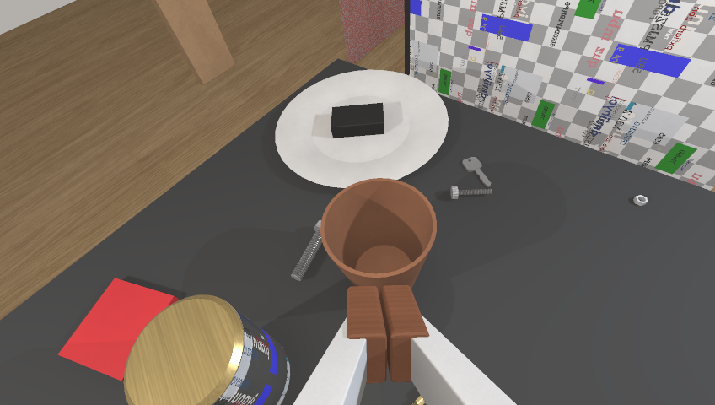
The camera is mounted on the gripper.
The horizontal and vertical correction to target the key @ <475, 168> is one hundred forty millimetres right and seventeen millimetres up.
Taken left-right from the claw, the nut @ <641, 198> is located two hundred ninety-three millimetres right.
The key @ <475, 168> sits three hundred ninety-two millimetres from the camera.
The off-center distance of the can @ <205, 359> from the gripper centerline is ninety-six millimetres left.
